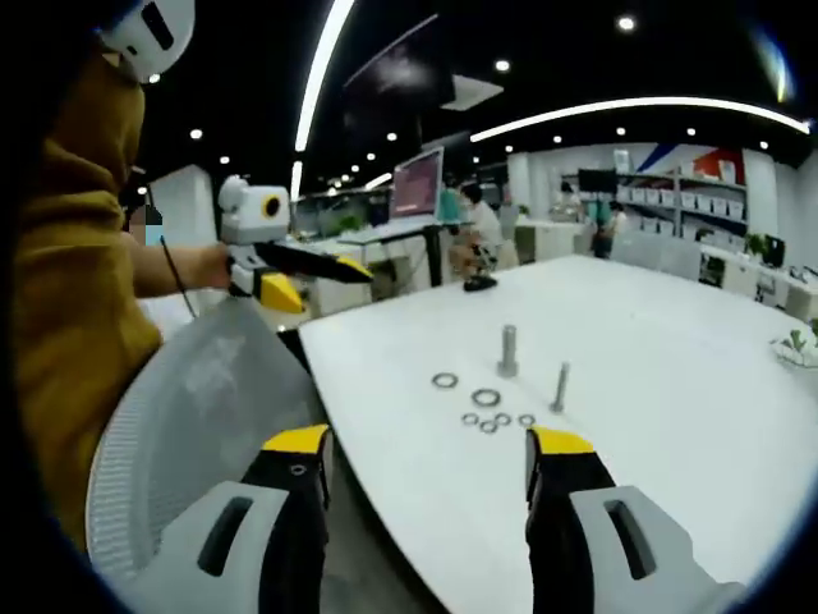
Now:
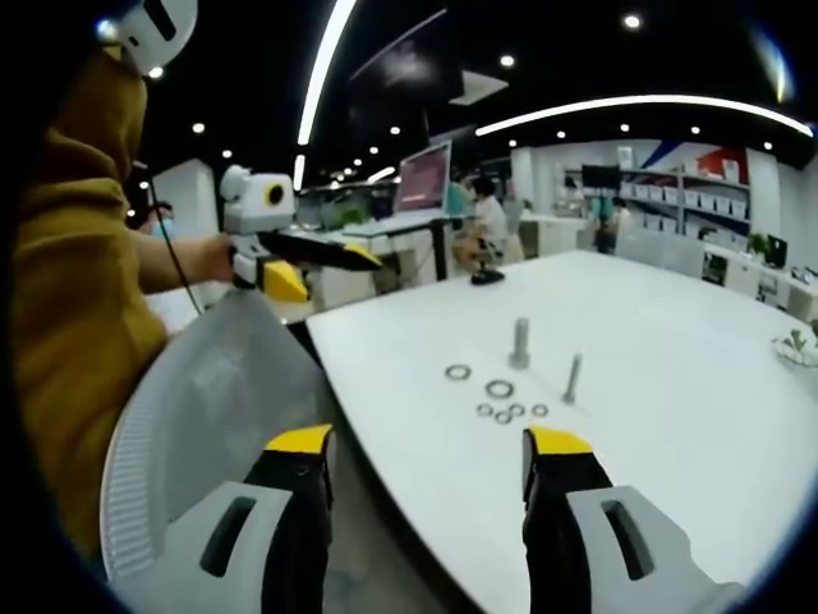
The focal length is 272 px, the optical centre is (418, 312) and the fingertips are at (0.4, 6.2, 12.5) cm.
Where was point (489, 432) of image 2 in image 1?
[475, 441]
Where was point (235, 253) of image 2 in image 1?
[233, 264]
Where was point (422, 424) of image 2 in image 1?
[407, 432]
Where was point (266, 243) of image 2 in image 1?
[262, 254]
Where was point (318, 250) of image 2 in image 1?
[313, 261]
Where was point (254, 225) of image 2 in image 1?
[251, 236]
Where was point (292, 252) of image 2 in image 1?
[287, 264]
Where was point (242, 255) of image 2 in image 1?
[239, 265]
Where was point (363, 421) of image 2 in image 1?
[351, 430]
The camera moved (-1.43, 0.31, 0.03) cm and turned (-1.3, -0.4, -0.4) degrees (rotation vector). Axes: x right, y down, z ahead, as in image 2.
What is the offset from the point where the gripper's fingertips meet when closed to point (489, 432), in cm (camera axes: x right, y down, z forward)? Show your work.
Match in image 1: (475, 441)
Lens distortion: too large to triangulate
Estimated depth ≈ 24.6 cm
Right of the camera ≈ 7.1 cm
Down from the camera ≈ 12.0 cm
Offset = (right, down, depth) - fingertips = (7.1, 12.0, 24.6) - (0.4, 6.2, 12.5) = (6.7, 5.8, 12.1) cm
Would closing now pinch that exact spot? no
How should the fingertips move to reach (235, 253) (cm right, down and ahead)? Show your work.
Match in image 1: (233, 264)
Lens distortion: too large to triangulate
Estimated depth ≈ 23.4 cm
Right of the camera ≈ -19.1 cm
Down from the camera ≈ -6.1 cm
Offset = (right, down, depth) - fingertips = (-19.1, -6.1, 23.4) - (0.4, 6.2, 12.5) = (-19.5, -12.3, 10.9) cm
Would closing now pinch that exact spot? no
